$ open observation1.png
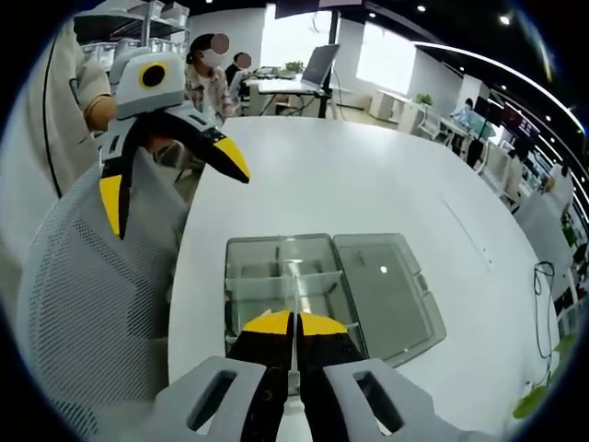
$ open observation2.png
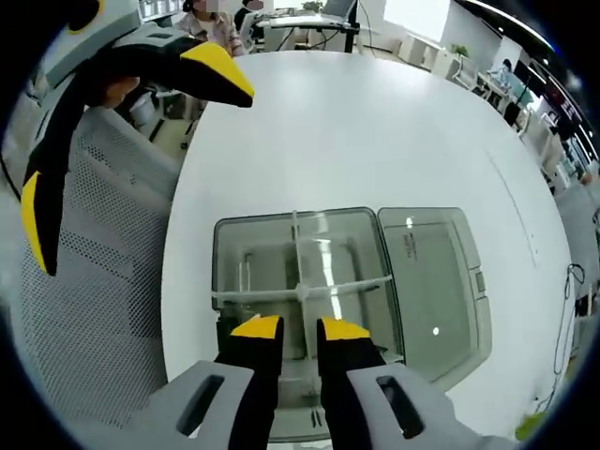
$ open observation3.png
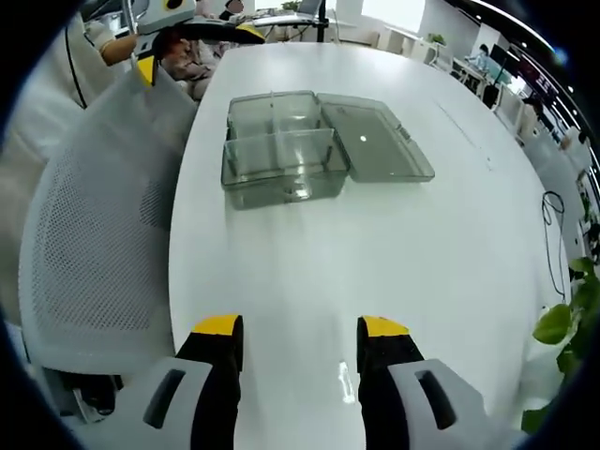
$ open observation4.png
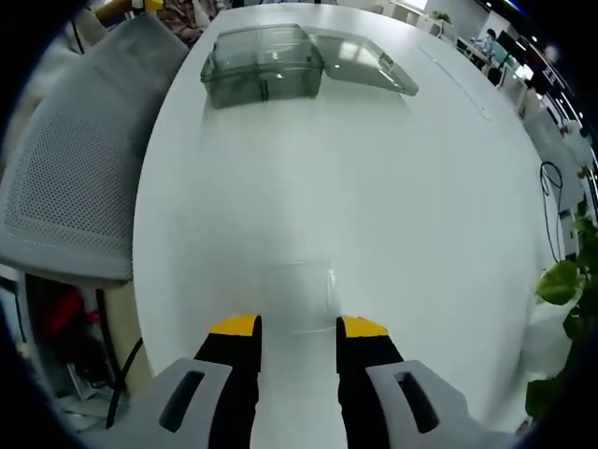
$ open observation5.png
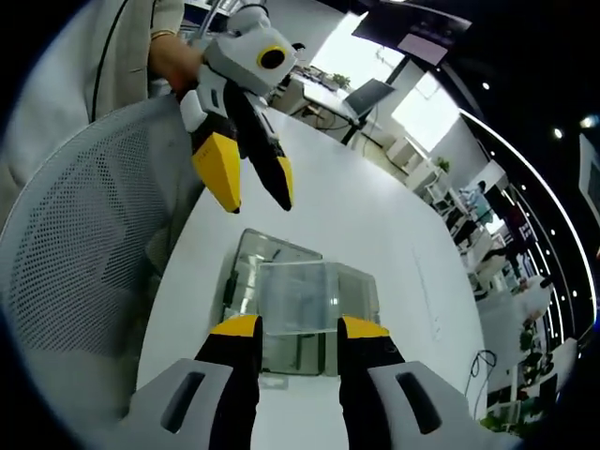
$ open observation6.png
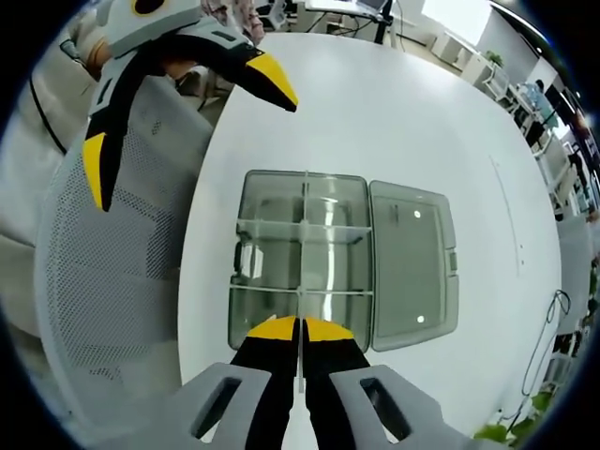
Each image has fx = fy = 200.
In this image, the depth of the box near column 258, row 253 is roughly 8 in.
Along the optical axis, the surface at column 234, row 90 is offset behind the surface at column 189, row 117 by 3 in.
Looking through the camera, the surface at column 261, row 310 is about 7 in away.
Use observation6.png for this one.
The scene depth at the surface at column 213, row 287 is 7 in.
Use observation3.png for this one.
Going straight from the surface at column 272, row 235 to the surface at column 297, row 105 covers 7 in.
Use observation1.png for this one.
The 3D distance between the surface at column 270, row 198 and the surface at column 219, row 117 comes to 42 in.
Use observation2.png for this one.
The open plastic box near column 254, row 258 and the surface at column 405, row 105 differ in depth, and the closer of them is the open plastic box near column 254, row 258.
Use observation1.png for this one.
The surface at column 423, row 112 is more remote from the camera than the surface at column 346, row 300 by 93 in.
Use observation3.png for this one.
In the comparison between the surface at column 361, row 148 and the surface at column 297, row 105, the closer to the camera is the surface at column 361, row 148.
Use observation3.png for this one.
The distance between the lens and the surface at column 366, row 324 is 3 in.
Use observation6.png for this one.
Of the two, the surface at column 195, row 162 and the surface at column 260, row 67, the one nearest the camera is the surface at column 260, row 67.
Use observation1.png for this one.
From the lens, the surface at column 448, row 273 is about 10 in away.
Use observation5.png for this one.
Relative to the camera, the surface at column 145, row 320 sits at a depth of 6 in.
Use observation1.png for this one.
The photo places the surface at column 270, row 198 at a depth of 13 in.
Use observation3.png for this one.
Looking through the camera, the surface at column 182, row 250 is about 7 in away.
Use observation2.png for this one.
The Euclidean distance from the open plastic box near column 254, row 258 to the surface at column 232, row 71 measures 6 in.
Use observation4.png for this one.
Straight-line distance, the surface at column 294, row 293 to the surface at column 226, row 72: 7 in.
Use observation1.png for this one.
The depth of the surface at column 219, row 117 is 41 in.
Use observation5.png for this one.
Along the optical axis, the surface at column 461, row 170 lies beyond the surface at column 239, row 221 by 160 in.
